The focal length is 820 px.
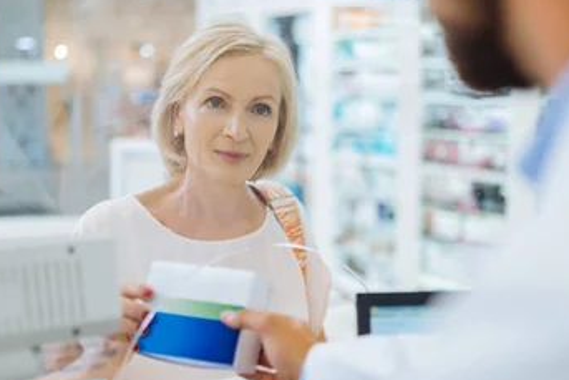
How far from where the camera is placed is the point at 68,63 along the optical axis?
131 centimetres

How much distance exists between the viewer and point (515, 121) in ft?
14.2

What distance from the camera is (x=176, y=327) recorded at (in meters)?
1.12

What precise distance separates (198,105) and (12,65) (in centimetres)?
29

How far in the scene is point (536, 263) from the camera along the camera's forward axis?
1.49ft

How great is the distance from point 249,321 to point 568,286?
2.21ft

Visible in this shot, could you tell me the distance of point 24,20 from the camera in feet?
4.05

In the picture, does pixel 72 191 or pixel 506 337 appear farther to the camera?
pixel 72 191

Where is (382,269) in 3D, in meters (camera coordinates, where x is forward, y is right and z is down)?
(5.10, 0.60, 0.49)

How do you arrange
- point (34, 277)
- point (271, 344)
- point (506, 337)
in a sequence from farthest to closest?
point (271, 344) → point (34, 277) → point (506, 337)

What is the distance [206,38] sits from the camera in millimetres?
1309

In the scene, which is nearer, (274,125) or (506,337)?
(506,337)

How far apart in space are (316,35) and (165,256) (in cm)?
159

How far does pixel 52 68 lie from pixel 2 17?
12cm

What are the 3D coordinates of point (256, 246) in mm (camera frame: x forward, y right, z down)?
(1375, -47, 94)

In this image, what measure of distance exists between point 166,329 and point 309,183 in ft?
10.3

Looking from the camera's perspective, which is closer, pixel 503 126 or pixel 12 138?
pixel 12 138

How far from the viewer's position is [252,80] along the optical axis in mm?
1313

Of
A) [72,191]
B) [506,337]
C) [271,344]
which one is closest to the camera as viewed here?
[506,337]

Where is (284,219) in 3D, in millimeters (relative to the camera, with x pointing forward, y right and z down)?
(1418, 0, 51)

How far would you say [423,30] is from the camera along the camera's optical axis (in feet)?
12.7

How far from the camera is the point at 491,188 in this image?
511 cm

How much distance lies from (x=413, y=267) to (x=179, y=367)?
3.99 meters
